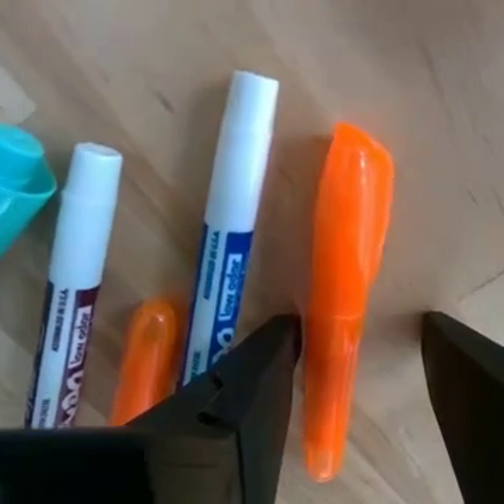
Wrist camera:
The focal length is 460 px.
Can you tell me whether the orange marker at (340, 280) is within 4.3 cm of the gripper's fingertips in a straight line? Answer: Yes
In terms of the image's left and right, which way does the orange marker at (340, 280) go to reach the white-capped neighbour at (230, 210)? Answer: left
